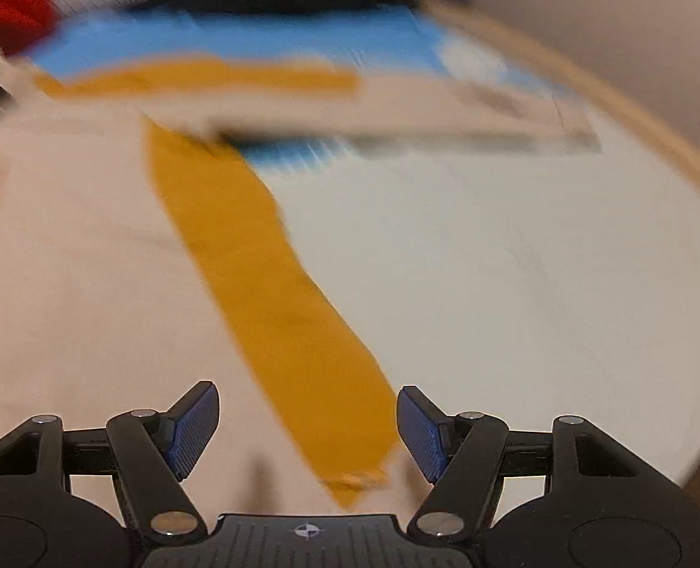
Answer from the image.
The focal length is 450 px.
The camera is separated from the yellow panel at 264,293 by 26.6 centimeters.
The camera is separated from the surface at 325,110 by 47.5 centimeters.
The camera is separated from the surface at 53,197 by 32.6 centimeters.
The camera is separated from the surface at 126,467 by 6.7 centimeters.
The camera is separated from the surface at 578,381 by 26.3 centimeters.
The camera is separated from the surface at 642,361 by 27.9 centimeters.
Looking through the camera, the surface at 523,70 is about 70.3 centimeters away.
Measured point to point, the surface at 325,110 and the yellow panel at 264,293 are 28.8 centimeters apart.
